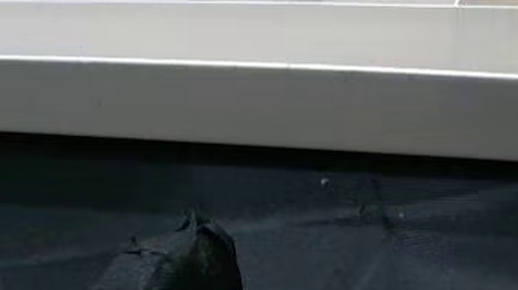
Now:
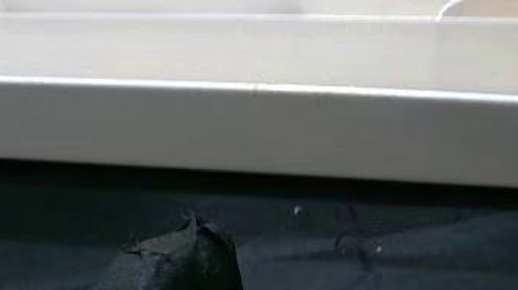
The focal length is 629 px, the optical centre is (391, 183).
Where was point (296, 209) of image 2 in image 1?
[323, 180]
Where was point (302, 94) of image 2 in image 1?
[330, 72]
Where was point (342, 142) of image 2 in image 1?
[365, 118]
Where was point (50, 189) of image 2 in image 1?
[92, 161]
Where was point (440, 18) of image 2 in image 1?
[457, 5]
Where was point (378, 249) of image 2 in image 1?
[400, 215]
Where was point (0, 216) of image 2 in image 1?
[48, 185]
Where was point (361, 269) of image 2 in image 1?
[385, 233]
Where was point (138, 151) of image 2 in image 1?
[174, 127]
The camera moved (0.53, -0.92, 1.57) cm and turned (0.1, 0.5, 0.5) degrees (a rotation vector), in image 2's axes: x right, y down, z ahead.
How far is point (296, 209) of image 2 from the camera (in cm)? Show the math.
In image 1: (323, 180)
Lens distortion: small
Corrected for the turn = (323, 180) rotated by (-0.1, -0.5, -0.5) degrees = (317, 182)
Disparity in y = 182 - 209 = -27 px
Pixels from centre = 182 - 183 = -1 px
Depth = (focal length * move down - pixels from centre * move ahead) / disparity = (629 * (-0.92) - (-1) * 1.57) / (-27) = (-578.68 - (-1.57)) / (-27) = -577.11 / (-27) = 21.4 cm
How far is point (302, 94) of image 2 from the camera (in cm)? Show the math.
In image 1: (330, 72)
Lens distortion: small
Corrected for the turn = (330, 72) rotated by (-0.1, -0.5, -0.5) degrees = (324, 74)
Disparity in x = 324 - 302 = 22 px
Pixels from centre = 324 - 391 = -67 px
Depth = (focal length * move right - pixels from centre * move ahead) / disparity = (629 * 0.53 - (-67) * 1.57) / 22 = (333.37 - (-105.19)) / 22 = 438.56 / 22 = 19.9 cm
